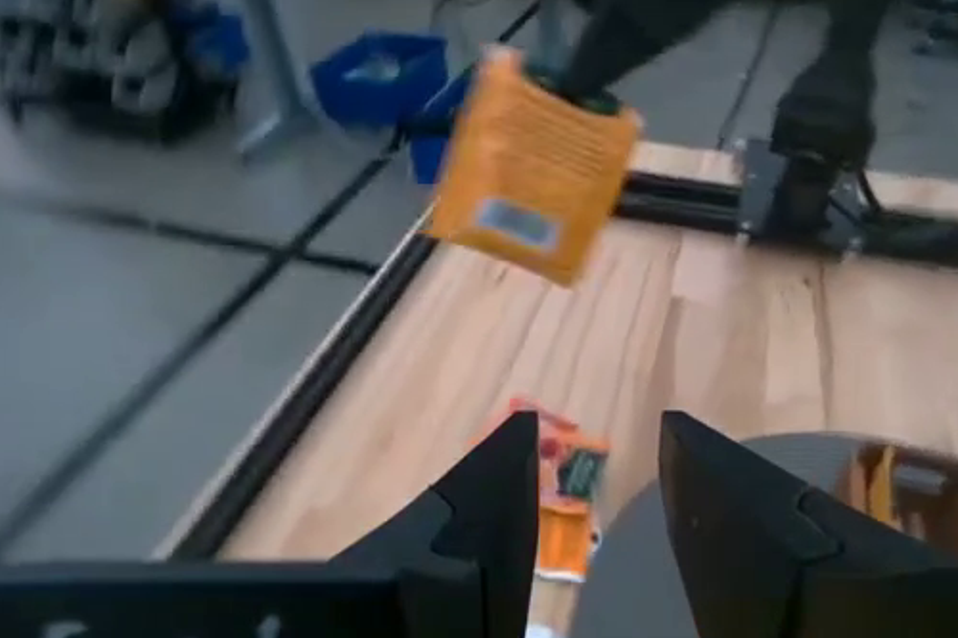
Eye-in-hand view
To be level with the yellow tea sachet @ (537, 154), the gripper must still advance 16.5 centimetres.
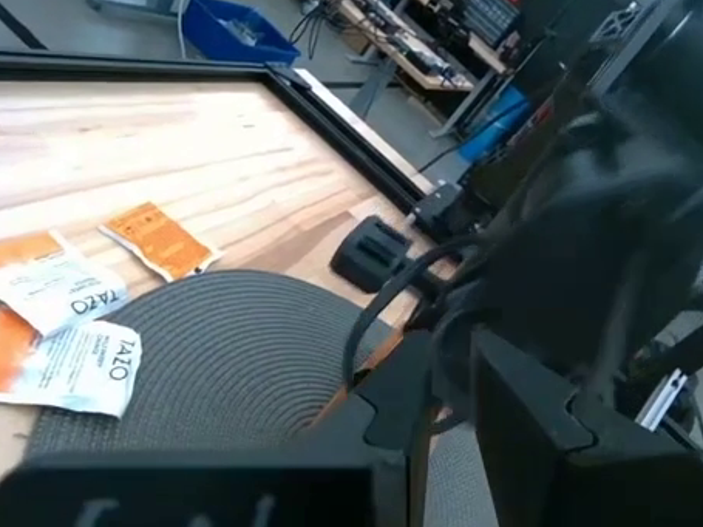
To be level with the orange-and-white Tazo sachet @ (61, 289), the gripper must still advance 19.3 centimetres.
